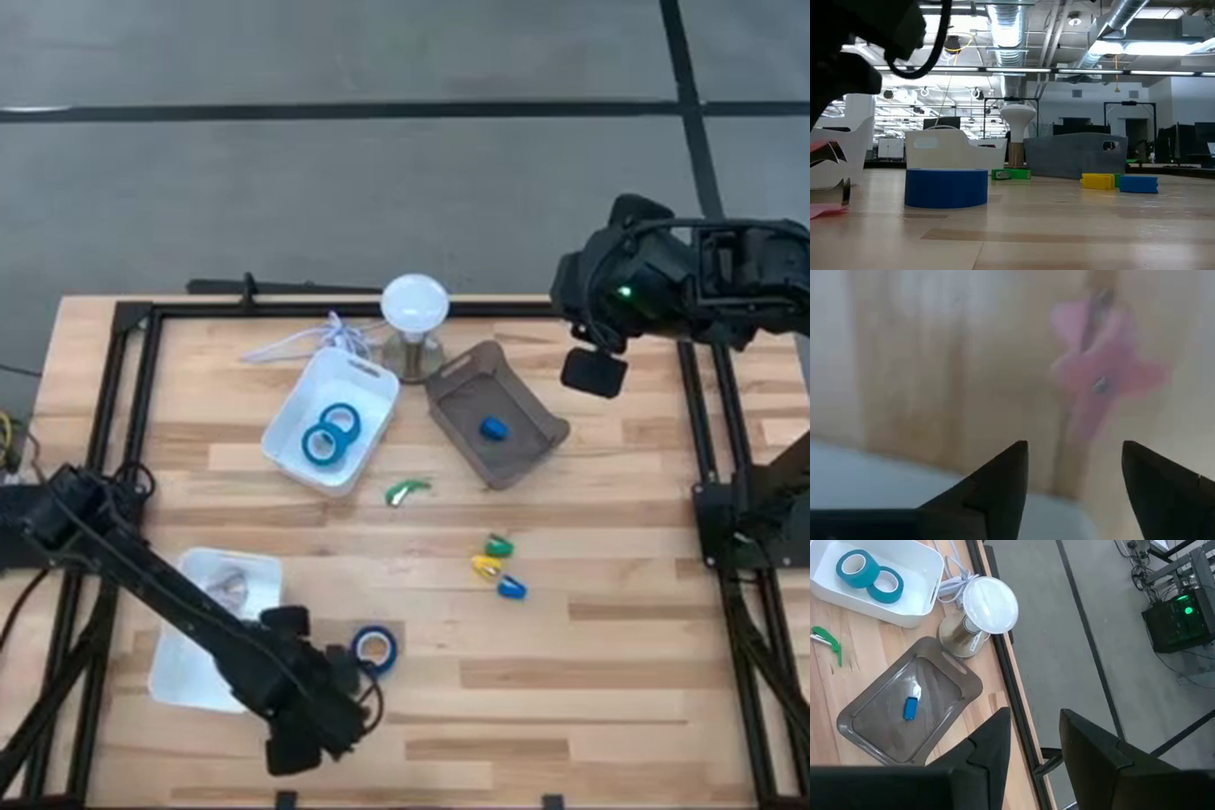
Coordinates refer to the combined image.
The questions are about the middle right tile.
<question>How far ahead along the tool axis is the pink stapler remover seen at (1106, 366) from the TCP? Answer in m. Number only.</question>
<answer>0.022</answer>
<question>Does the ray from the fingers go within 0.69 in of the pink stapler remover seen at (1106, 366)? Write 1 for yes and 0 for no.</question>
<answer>0</answer>
